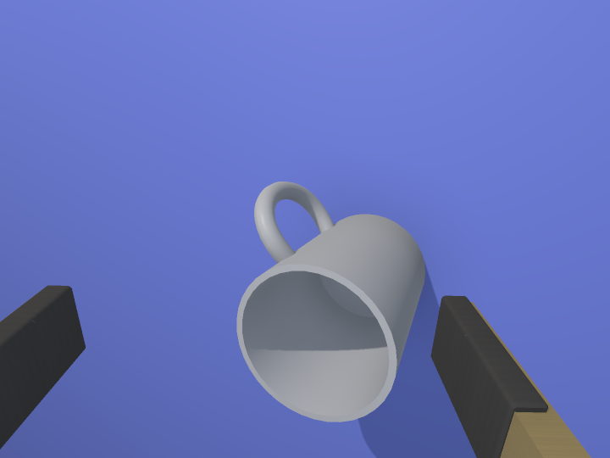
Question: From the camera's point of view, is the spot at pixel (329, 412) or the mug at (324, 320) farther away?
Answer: the mug at (324, 320)

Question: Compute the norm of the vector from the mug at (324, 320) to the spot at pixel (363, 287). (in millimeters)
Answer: 98mm

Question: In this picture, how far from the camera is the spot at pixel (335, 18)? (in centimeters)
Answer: 21.6cm

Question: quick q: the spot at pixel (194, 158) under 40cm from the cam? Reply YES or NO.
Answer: YES

